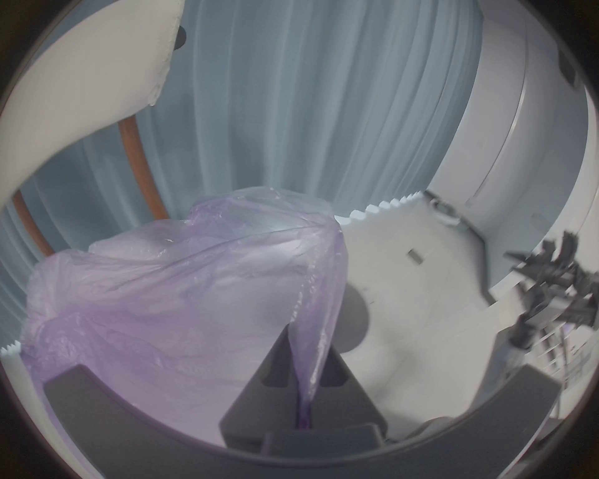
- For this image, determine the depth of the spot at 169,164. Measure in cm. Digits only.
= 37.8
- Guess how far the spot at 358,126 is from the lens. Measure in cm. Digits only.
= 54.9
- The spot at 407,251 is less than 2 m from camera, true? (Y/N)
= Y.
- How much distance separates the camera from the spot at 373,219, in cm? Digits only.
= 124.7
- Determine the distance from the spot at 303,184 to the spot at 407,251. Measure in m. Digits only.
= 0.896
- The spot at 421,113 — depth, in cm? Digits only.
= 64.9
